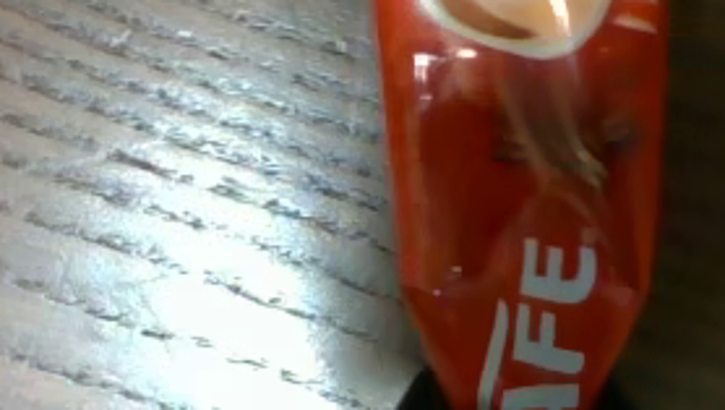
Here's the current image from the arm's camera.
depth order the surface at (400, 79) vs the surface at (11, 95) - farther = surface at (11, 95)
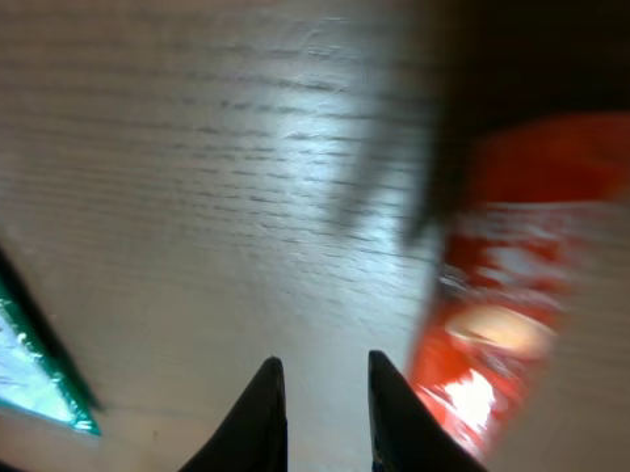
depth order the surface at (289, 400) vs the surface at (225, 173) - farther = surface at (289, 400)
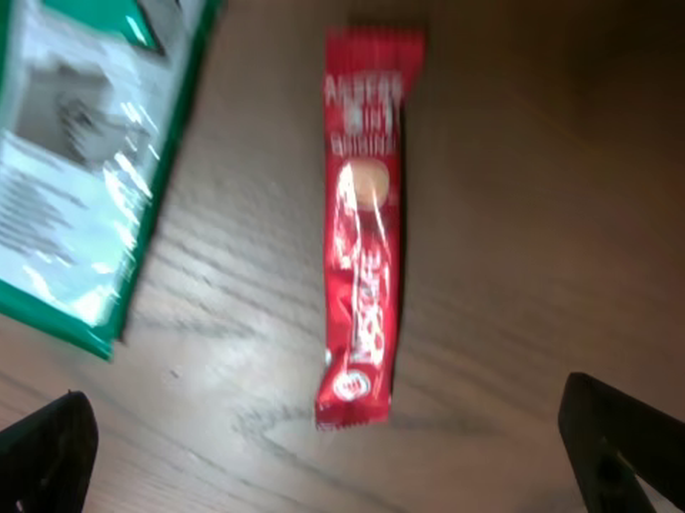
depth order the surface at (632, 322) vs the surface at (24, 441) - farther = surface at (632, 322)
